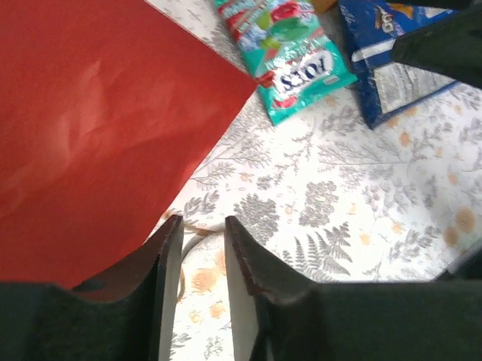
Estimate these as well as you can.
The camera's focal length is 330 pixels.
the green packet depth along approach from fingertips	301 mm
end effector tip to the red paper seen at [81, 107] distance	135 mm
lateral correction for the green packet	right
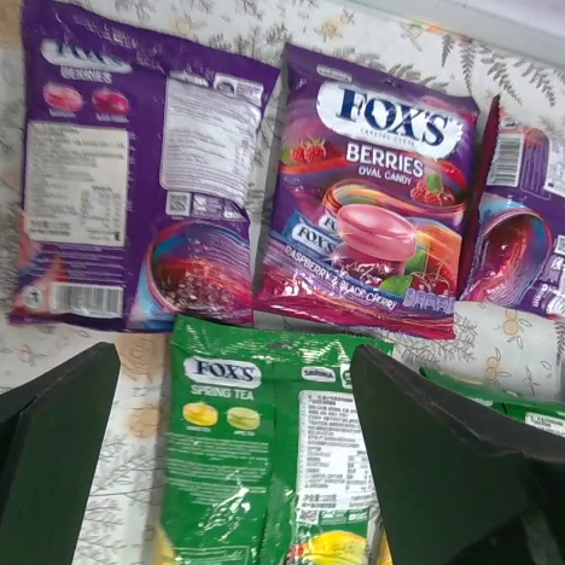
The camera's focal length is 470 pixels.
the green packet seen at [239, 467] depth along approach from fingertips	8 mm
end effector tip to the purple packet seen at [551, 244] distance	267 mm
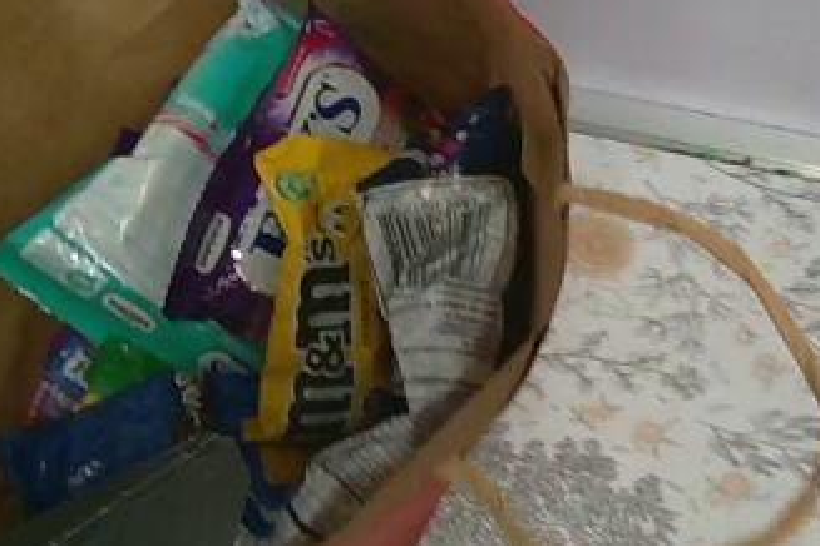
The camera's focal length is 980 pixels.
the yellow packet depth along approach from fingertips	146 mm
